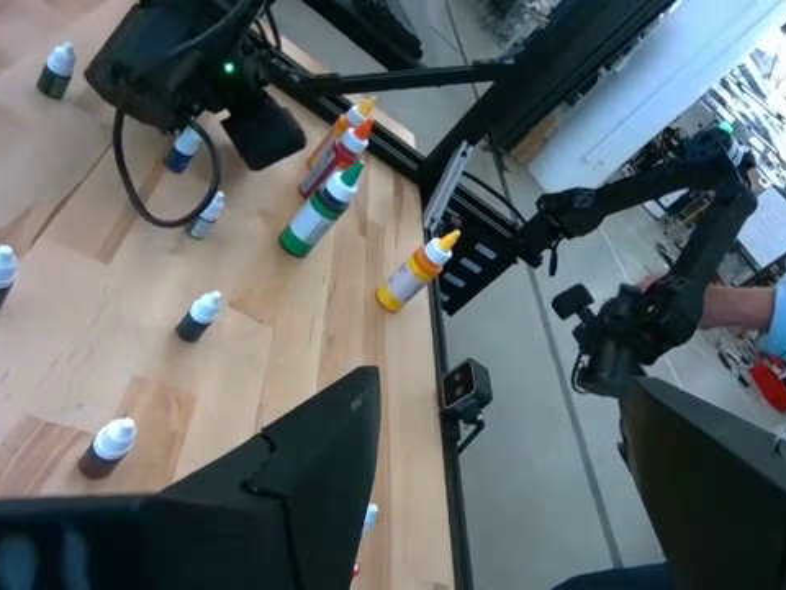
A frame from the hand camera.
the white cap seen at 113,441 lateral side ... left
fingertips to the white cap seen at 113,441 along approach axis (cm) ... 13.7
